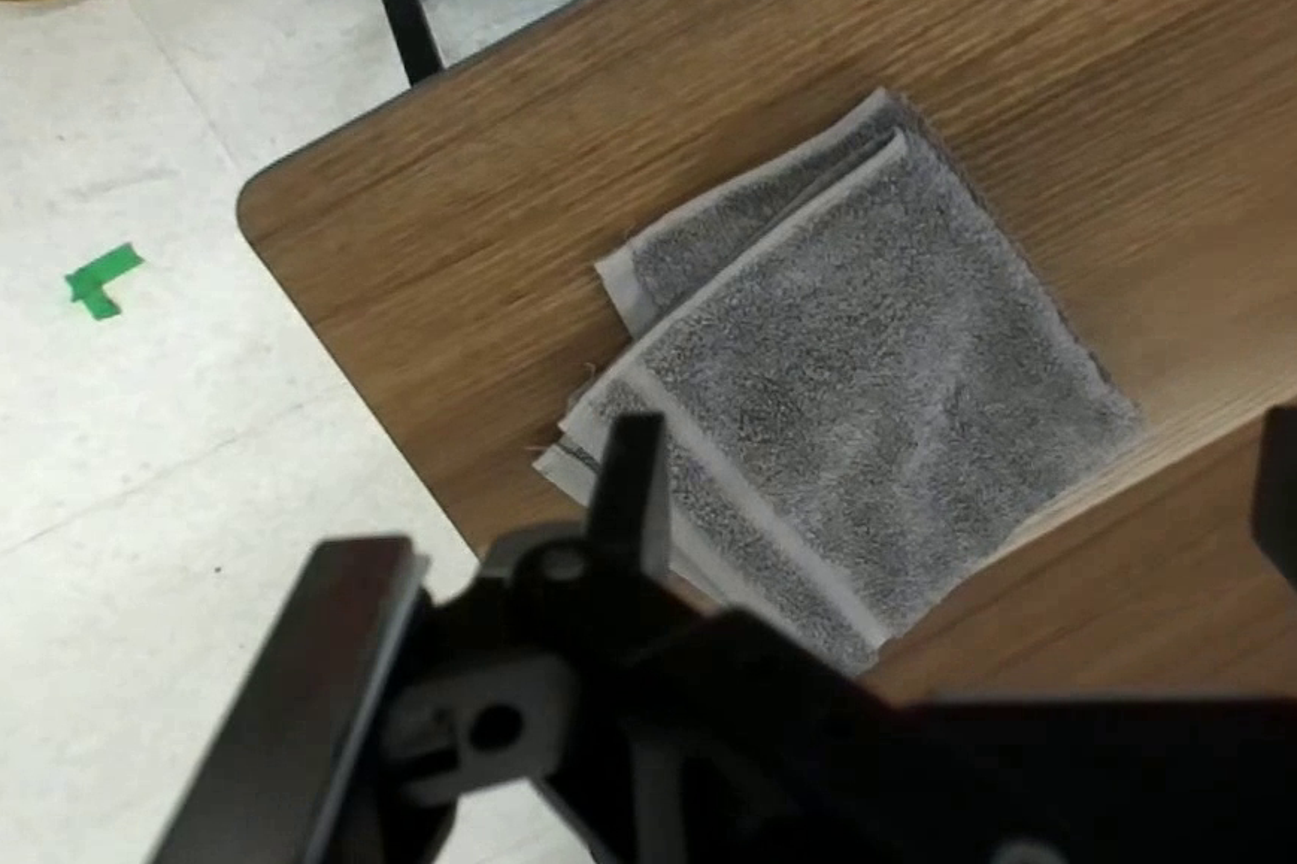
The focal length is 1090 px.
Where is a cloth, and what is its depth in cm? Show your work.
Position in the image: (866, 373)
Opposite edges: (665, 217), (966, 574)
Span in pixels = √((966 - 665)² + (574 - 217)²) = 467 px
Actual span ≈ 18.1 cm
Distance from the camera = focal length × actual span / span in pixels = 1090 × 18.1 / 467 = 42.2 cm
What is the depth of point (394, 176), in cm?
38.0
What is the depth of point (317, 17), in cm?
101.9
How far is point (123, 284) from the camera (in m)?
1.072
